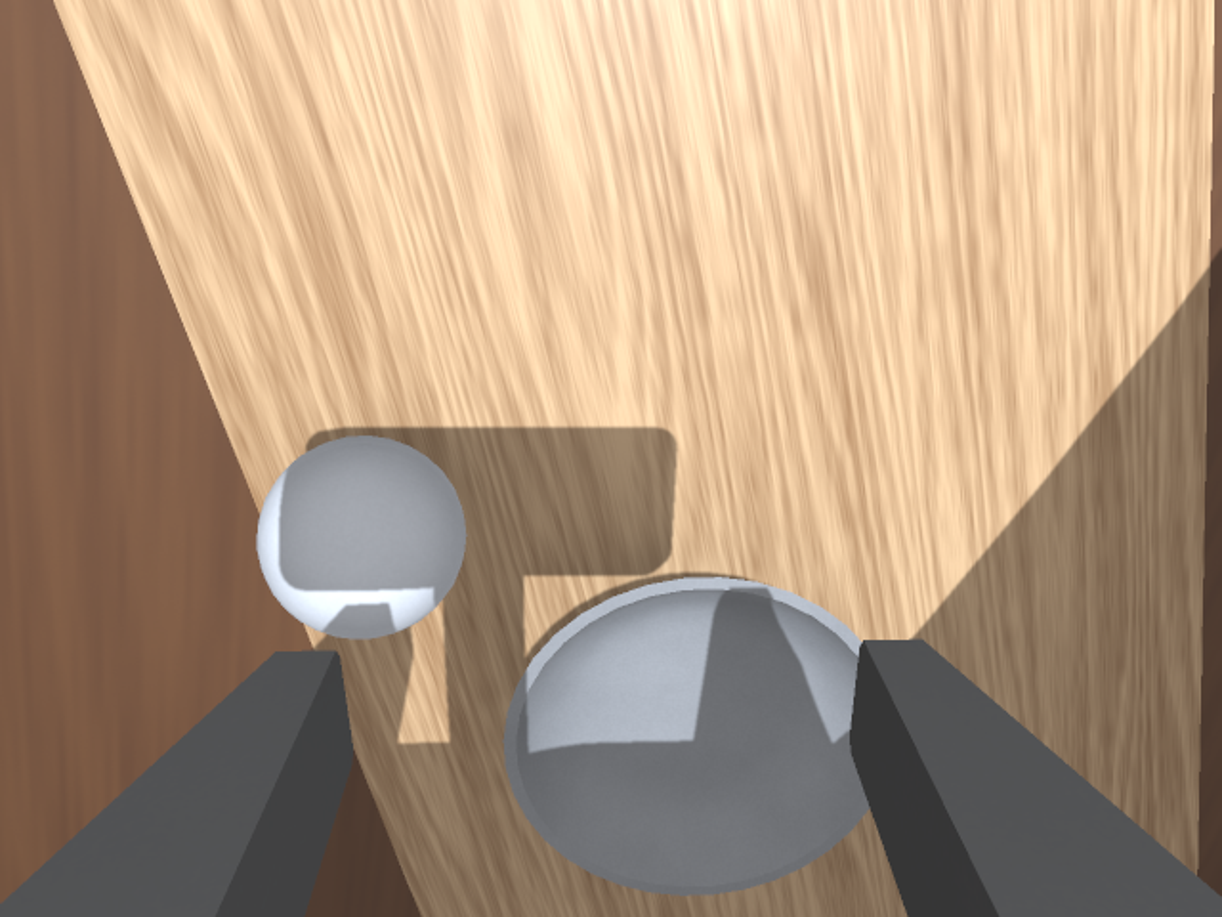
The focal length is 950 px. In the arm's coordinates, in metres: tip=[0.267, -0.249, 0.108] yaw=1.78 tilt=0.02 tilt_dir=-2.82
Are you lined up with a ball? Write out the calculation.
Ball: at (361, 537)
Spot straight below the gripper: (598, 424)
Gap right in the image ≈ -0.045 m
Gap up in the image ≈ -0.007 m
Image right, in the arm's axes = (cos(yaw), sin(yaw)) = (cos(1.78), sin(1.78)) = (-0.208, 0.978)
Image up, in the arm's axes = (-sin(yaw), cos(yaw)) = (-0.978, -0.208)
Move = gap right × image right + gap up × image up = -0.045 × (-0.208, 0.978) + (-0.007) × (-0.978, -0.208) = (0.016, -0.043) m
Target = tip + move = (0.267, -0.249) + (0.016, -0.043) = (0.283, -0.292) m
Length of the move = √(0.016² + (-0.043)²) = 0.046 m
Lined up (within 0.02 m)? 0.046 ≥ 0.02, so no
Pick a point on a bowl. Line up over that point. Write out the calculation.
Bowl: at (690, 736)
Spot straight below the gripper: (598, 424)
Gap right in the image ≈ 0.023 m
Gap up in the image ≈ -0.085 m
Image right, in the arm's axes = (cos(yaw), sin(yaw)) = (cos(1.78), sin(1.78)) = (-0.208, 0.978)
Image up, in the arm's axes = (-sin(yaw), cos(yaw)) = (-0.978, -0.208)
Move = gap right × image right + gap up × image up = 0.023 × (-0.208, 0.978) + (-0.085) × (-0.978, -0.208) = (0.078, 0.040) m
Target = tip + move = (0.267, -0.249) + (0.078, 0.040) = (0.345, -0.209) m
Length of the move = √(0.078² + 0.040²) = 0.088 m
Lined up to begin with (within 0.02 m)? 0.088 ≥ 0.02, so no
